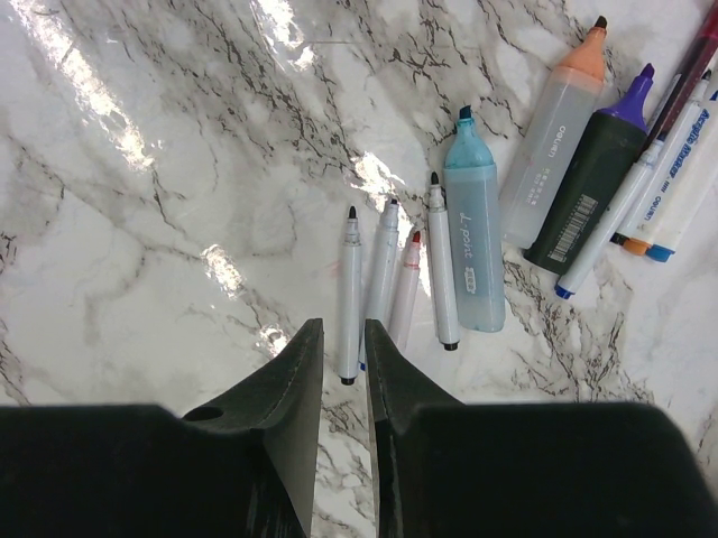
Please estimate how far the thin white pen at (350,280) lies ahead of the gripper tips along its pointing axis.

2.0 inches

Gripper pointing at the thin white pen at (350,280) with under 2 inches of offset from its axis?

yes

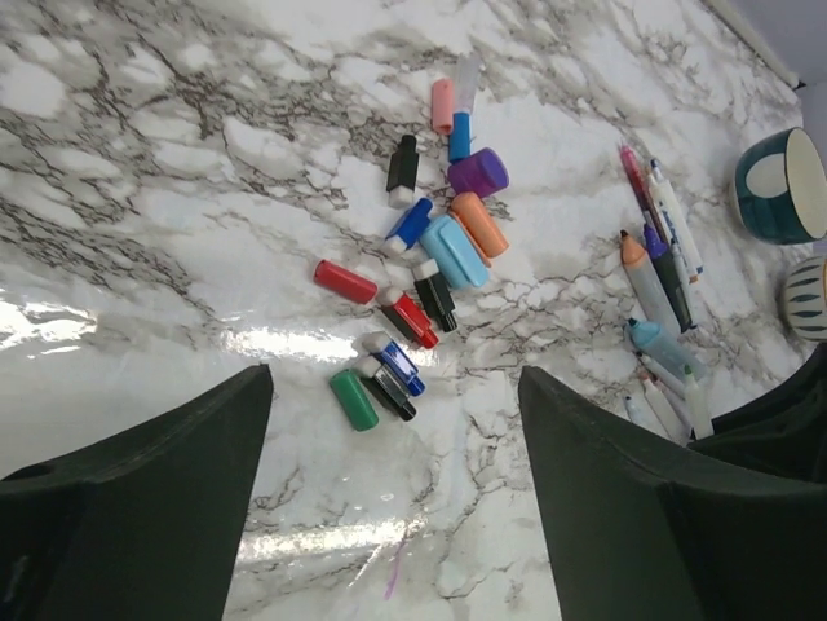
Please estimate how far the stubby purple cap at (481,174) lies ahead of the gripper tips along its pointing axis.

6.5 inches

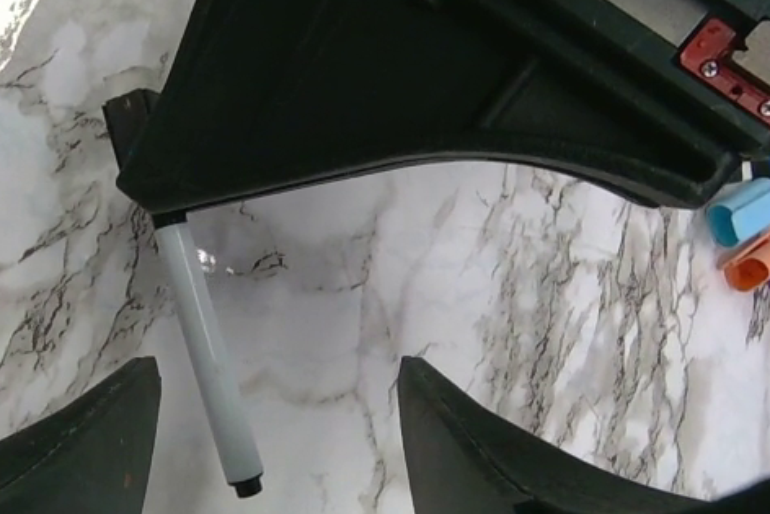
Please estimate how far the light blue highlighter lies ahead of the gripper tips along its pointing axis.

5.7 inches

